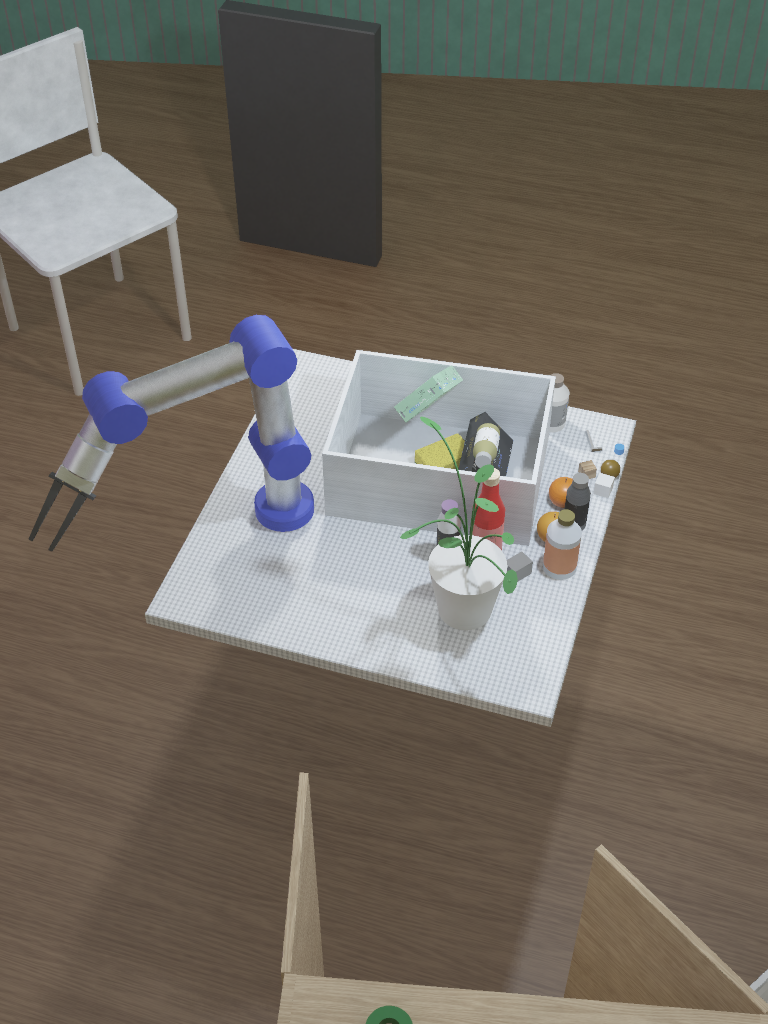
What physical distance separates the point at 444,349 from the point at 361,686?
1265 millimetres

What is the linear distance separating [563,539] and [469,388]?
1.400 ft

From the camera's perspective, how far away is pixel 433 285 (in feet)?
14.661

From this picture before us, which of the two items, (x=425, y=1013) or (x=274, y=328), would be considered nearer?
(x=425, y=1013)

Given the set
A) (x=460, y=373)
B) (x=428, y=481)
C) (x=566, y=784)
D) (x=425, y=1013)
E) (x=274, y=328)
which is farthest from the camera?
(x=566, y=784)

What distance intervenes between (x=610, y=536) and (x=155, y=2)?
111.75 inches

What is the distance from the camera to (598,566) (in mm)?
3673

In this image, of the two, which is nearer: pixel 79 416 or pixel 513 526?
pixel 513 526

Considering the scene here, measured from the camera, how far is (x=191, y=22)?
526.3 centimetres

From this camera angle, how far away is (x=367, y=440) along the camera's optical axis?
2888 millimetres

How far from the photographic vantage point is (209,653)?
3485mm

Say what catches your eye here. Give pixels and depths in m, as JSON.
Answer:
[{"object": "cube", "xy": [604, 485], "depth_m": 2.761}]

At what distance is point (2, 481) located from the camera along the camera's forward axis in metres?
3.888

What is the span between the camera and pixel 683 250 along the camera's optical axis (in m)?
4.589

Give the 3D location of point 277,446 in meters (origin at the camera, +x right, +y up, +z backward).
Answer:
(-0.194, 0.119, -2.572)

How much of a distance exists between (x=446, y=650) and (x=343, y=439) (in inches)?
19.76

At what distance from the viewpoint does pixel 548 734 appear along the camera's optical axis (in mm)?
3321

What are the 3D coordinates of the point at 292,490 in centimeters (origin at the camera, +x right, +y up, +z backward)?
(-17.4, 4.1, -267.7)
